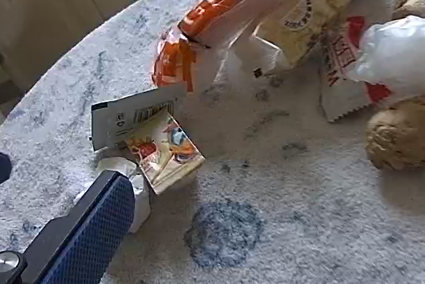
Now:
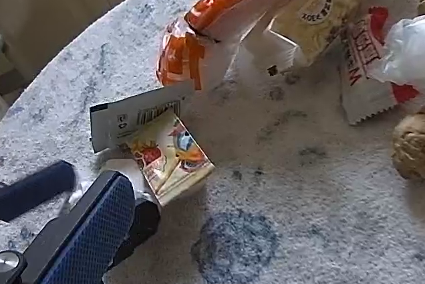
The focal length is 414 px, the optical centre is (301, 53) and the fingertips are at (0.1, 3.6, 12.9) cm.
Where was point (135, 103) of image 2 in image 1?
[133, 102]
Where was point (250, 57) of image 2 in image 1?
[238, 63]
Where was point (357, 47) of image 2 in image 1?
[336, 52]
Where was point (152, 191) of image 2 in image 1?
[148, 183]
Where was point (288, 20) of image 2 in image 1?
[272, 27]
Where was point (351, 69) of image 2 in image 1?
[329, 71]
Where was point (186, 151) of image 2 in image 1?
[179, 146]
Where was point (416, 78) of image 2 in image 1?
[387, 77]
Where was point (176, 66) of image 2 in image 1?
[170, 69]
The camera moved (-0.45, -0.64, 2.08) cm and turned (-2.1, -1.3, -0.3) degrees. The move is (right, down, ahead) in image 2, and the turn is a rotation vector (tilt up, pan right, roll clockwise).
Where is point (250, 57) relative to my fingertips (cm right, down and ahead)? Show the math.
In image 1: (238, 63)
Lens distortion: too large to triangulate
Depth by eye ≈ 21.6 cm
Right of the camera = (x - centre x) * depth / focal length = (250 - 301) * 21.6 / 414 = -2.7 cm
Down from the camera = (y - centre y) * depth / focal length = (57 - 53) * 21.6 / 414 = 0.2 cm
From the fingertips = (right, down, depth) - fingertips = (-2.7, 0.2, 21.6) - (0.1, 3.6, 12.9) = (-2.8, -3.4, 8.7) cm
Would closing now pinch that exact spot? no
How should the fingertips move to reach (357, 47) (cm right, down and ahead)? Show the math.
In image 1: (336, 52)
Lens distortion: too large to triangulate
Depth by eye ≈ 22.2 cm
Right of the camera = (x - centre x) * depth / focal length = (357 - 301) * 22.2 / 414 = 3.0 cm
Down from the camera = (y - centre y) * depth / focal length = (47 - 53) * 22.2 / 414 = -0.3 cm
From the fingertips = (right, down, depth) - fingertips = (3.0, -0.3, 22.2) - (0.1, 3.6, 12.9) = (2.9, -3.9, 9.3) cm
Would closing now pinch that exact spot? no
